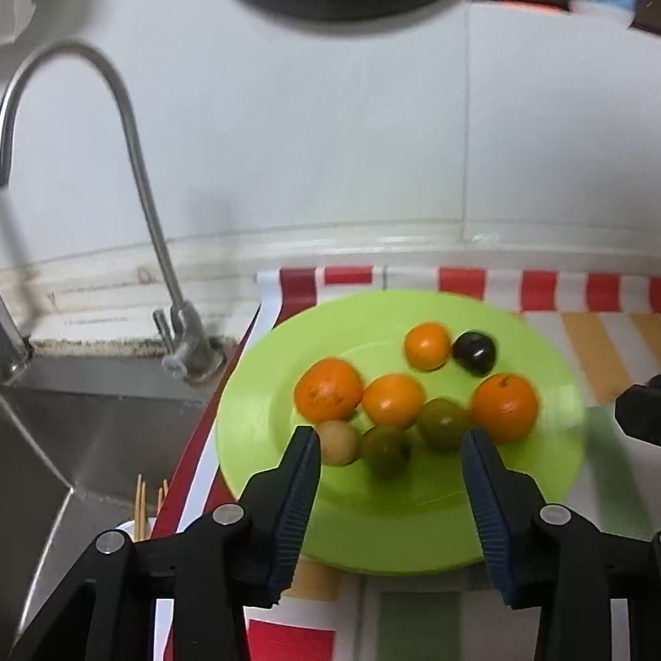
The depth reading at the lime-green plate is 23.7 centimetres.
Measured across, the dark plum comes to 3.1 centimetres.
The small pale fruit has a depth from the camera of 20.4 centimetres.
